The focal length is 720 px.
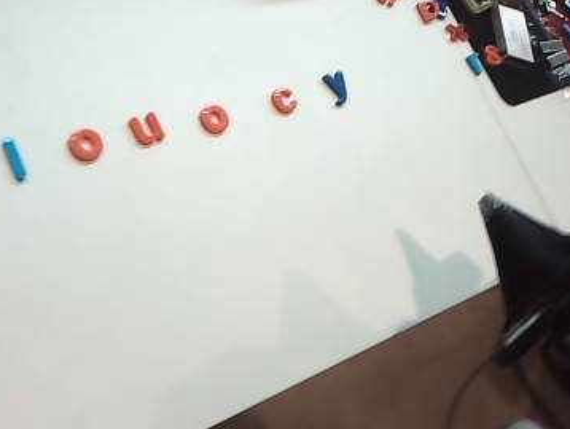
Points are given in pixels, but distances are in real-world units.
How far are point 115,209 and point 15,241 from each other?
0.241ft

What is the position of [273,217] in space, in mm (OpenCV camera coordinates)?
(-10, 3, 584)

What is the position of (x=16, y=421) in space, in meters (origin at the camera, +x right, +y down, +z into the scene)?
(-0.161, 0.124, 0.442)

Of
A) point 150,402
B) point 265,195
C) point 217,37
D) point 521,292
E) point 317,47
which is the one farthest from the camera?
point 317,47

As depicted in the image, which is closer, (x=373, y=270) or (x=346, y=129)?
(x=373, y=270)

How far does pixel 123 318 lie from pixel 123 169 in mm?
112

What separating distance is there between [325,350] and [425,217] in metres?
0.173

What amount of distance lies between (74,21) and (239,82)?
14.4 centimetres

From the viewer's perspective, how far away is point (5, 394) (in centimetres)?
44.5

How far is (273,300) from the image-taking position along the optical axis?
0.556 metres

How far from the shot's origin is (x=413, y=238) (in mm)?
647

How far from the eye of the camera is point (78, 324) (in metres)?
0.480

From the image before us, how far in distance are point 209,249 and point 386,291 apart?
0.528ft

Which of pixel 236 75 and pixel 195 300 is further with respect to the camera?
pixel 236 75

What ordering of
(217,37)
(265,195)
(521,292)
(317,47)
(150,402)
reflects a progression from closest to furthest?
(150,402) < (521,292) < (265,195) < (217,37) < (317,47)

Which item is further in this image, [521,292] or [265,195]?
[265,195]

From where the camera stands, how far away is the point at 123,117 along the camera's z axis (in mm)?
552

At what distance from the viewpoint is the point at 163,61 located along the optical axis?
58.9cm

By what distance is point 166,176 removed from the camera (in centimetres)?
55.1

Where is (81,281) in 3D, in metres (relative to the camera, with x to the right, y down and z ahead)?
(-0.137, 0.045, 0.491)

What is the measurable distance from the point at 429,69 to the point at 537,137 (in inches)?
5.78

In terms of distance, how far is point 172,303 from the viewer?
517 mm

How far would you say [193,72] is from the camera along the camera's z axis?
599mm
